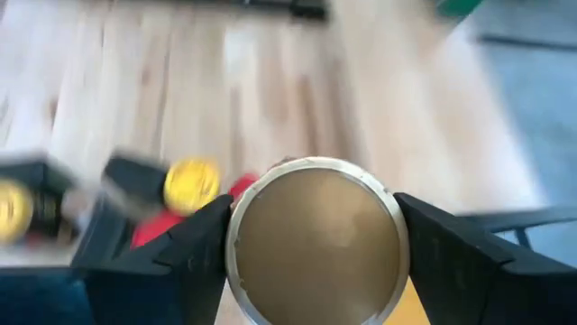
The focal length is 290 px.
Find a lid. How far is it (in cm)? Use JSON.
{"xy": [317, 242], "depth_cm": 9.0}
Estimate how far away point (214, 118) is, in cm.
41.2
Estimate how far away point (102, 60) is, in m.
0.406
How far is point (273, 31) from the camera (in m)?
0.496
